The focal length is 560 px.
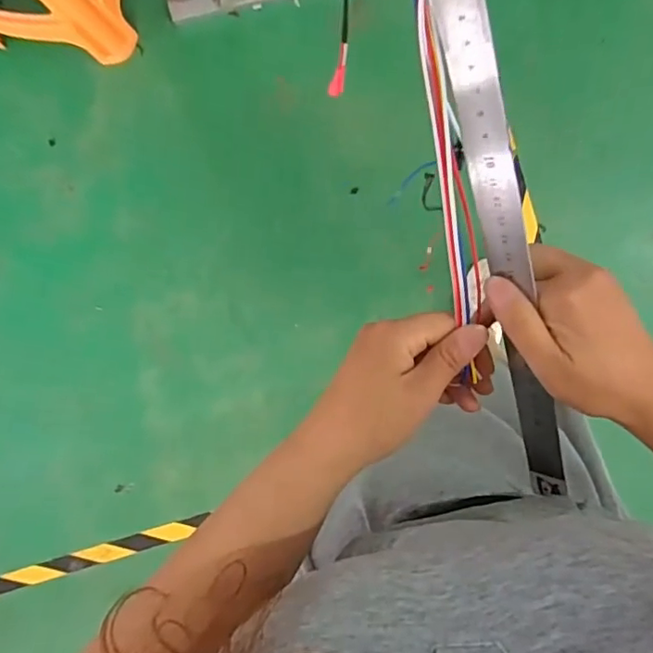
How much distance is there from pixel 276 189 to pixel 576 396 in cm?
112.2

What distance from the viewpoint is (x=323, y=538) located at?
397 mm

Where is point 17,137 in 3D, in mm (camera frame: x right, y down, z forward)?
(-680, -420, 1386)

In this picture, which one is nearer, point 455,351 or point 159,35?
point 455,351

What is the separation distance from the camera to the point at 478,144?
26.8 centimetres

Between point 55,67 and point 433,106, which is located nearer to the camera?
point 433,106

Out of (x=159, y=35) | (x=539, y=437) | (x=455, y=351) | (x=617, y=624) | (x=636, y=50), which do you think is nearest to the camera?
(x=617, y=624)

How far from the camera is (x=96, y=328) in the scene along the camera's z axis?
1356mm

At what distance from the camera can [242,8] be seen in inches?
50.01

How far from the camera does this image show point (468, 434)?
47.0 centimetres

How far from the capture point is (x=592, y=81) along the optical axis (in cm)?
121.9

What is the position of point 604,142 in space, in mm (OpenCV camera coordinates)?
(637, -424, 1230)

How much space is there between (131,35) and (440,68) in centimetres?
124.2

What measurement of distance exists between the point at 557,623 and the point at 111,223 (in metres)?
1.332

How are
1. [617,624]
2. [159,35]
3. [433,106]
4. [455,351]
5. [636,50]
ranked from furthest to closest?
[159,35] > [636,50] > [455,351] > [433,106] > [617,624]

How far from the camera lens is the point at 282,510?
0.294m

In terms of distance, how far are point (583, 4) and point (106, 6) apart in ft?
3.266

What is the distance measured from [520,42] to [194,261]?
2.927 feet

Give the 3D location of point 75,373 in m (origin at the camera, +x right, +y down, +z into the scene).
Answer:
(-0.563, 0.110, 1.378)

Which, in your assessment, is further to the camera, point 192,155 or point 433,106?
point 192,155

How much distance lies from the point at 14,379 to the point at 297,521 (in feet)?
4.312

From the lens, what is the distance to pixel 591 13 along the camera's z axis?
1200 millimetres

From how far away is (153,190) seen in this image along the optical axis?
1.341m
